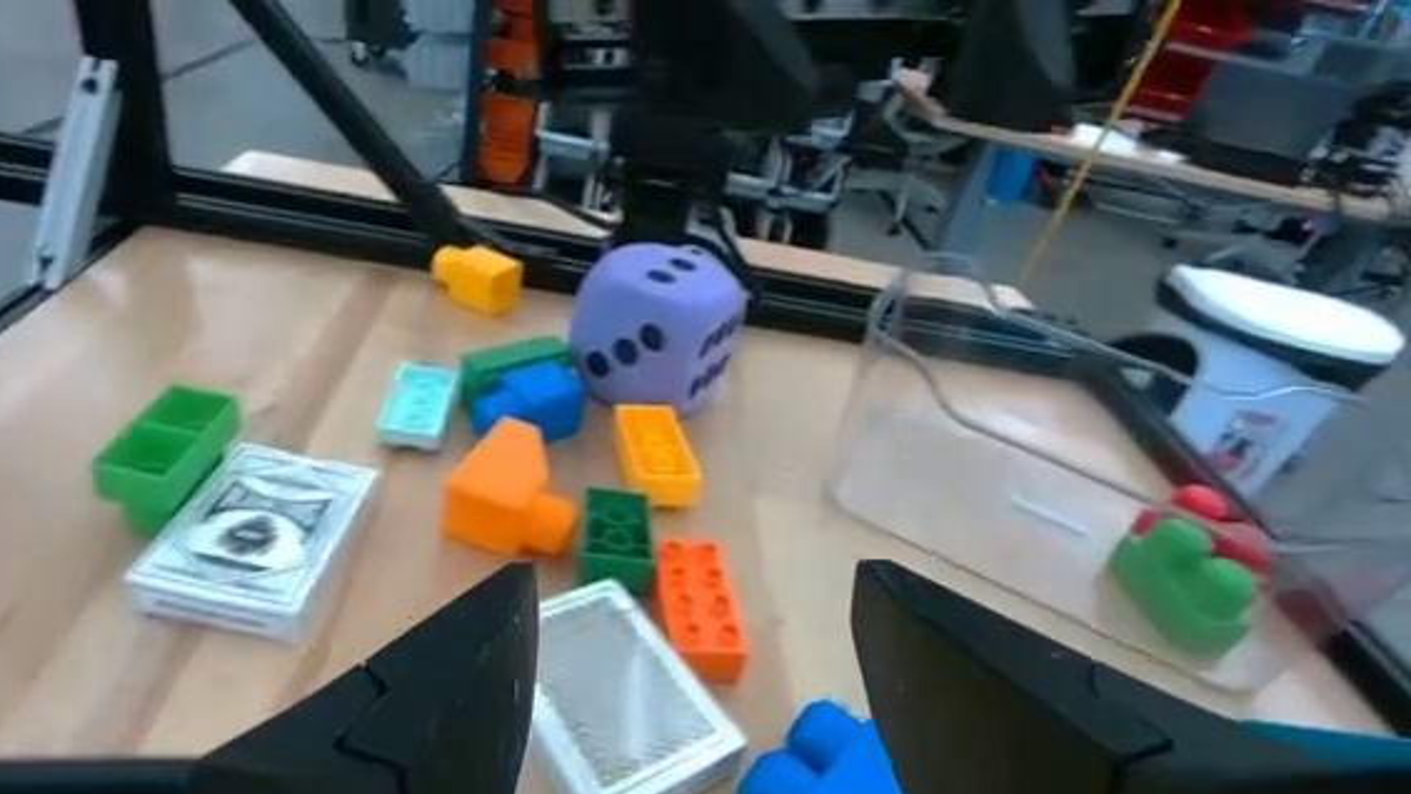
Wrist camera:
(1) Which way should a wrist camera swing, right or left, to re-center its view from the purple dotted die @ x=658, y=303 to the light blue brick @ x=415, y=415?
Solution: Left.
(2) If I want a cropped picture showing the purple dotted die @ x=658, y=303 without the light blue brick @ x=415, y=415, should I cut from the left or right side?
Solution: Left.
